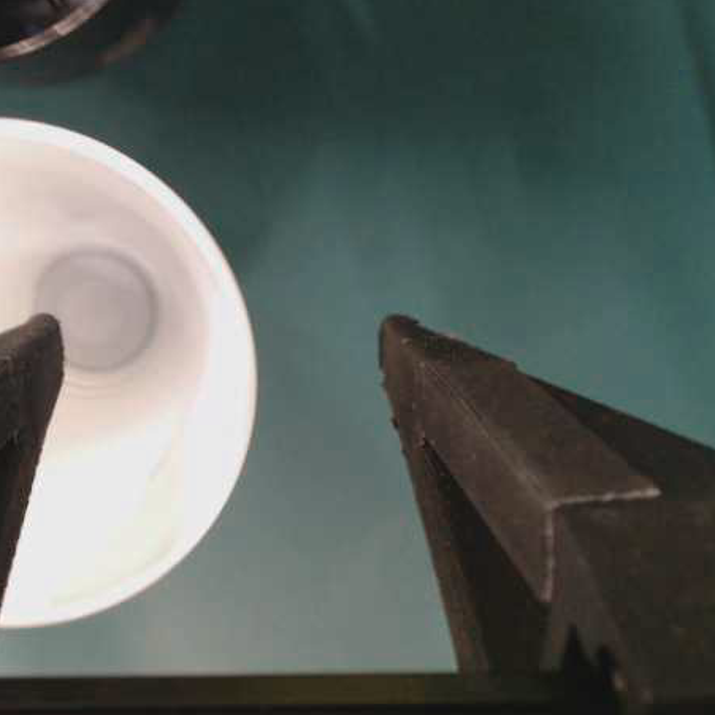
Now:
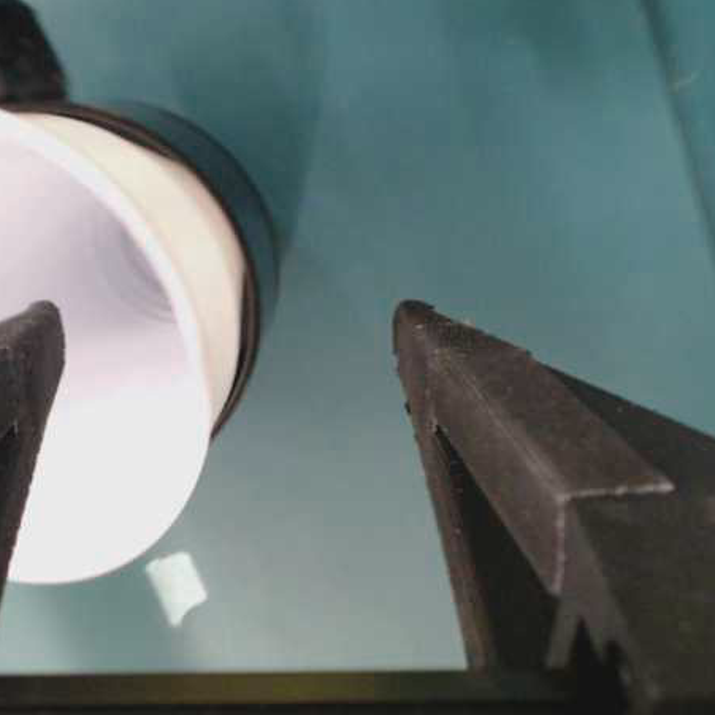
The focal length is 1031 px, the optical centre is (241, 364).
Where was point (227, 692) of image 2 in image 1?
on the gripper
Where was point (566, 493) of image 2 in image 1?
on the gripper
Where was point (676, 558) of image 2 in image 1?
on the gripper
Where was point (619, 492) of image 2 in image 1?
on the gripper
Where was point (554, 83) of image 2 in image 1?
out of view
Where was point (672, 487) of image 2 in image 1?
on the gripper
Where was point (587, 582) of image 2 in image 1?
on the gripper
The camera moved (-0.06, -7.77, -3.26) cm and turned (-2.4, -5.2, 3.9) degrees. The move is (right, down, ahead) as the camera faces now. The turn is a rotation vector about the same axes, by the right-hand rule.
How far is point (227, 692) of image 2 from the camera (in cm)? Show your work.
In image 1: it moves with the camera, so can't triangulate
Estimated depth ≈ 7.5 cm
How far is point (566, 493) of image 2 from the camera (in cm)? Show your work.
In image 1: it moves with the camera, so can't triangulate
Estimated depth ≈ 8.6 cm
